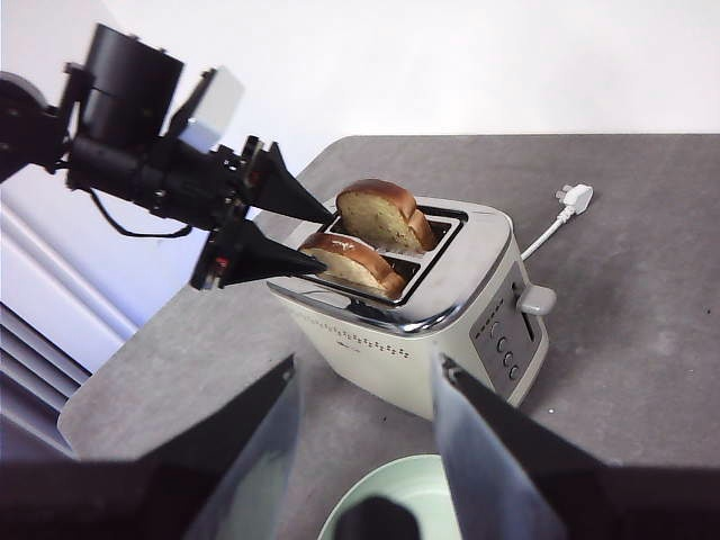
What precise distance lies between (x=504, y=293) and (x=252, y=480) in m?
0.364

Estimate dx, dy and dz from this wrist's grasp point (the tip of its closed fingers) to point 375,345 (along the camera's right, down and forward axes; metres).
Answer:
(0.005, 0.038, 0.321)

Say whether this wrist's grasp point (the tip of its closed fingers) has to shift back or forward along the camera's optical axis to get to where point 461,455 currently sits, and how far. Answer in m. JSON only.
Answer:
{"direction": "back", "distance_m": 0.020}

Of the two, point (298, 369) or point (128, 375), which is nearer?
point (298, 369)

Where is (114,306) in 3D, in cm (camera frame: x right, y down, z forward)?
(-71.6, 10.7, 143.3)

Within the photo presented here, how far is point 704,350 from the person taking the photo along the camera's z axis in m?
0.468

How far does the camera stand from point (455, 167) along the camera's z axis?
86.2cm

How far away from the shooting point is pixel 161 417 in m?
0.717

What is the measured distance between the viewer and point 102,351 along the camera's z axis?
1.439m

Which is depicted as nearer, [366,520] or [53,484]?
[53,484]

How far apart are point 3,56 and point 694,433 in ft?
4.755

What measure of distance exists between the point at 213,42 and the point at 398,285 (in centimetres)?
100.1

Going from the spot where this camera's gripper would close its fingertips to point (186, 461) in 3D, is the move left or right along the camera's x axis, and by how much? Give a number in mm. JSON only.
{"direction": "left", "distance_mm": 29}

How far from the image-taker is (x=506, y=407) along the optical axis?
9.9cm

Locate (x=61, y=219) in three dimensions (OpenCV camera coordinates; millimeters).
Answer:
(-783, -124, 1298)

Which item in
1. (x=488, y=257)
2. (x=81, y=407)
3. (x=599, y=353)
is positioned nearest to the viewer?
(x=488, y=257)

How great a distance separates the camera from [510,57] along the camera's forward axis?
0.766 metres

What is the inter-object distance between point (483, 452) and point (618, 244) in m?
0.576

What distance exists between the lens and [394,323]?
404mm

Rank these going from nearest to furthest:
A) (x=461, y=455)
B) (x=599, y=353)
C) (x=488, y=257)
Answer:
(x=461, y=455) → (x=488, y=257) → (x=599, y=353)

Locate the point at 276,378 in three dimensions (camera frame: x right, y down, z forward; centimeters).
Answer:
(-2.0, 2.4, 11.1)

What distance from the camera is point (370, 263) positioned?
1.399 ft

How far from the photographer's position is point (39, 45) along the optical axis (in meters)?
1.187

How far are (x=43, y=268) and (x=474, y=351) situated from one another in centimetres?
126.6

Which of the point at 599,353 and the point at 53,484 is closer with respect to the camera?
the point at 53,484

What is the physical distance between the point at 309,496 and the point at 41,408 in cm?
109.3

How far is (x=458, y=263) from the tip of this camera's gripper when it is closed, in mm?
307
